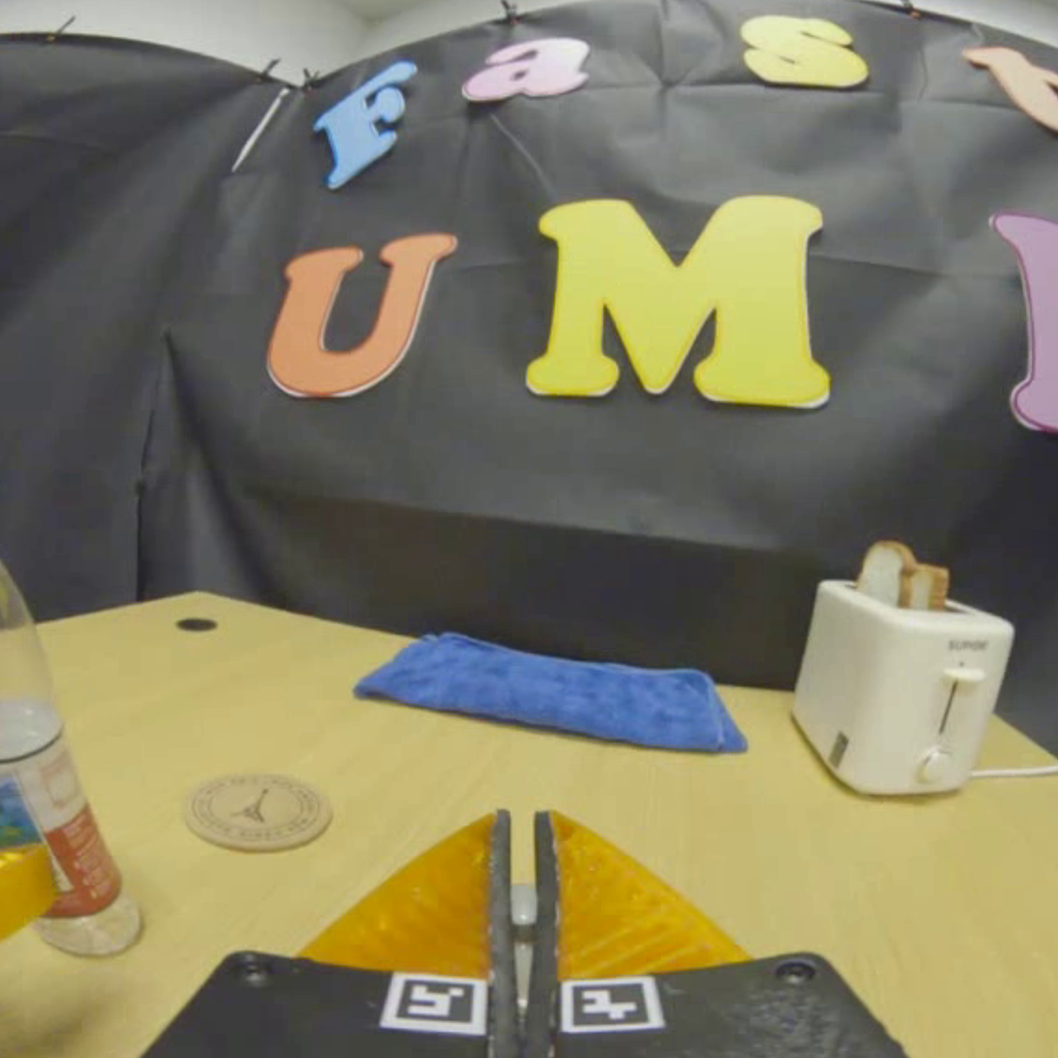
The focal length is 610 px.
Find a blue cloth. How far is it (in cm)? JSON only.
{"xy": [550, 695], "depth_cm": 55.4}
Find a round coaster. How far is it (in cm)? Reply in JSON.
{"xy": [257, 812], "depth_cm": 32.4}
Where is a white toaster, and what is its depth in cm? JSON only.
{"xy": [897, 682], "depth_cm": 38.0}
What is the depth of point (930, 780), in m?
0.369
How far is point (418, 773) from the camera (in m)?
0.419
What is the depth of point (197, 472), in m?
1.039
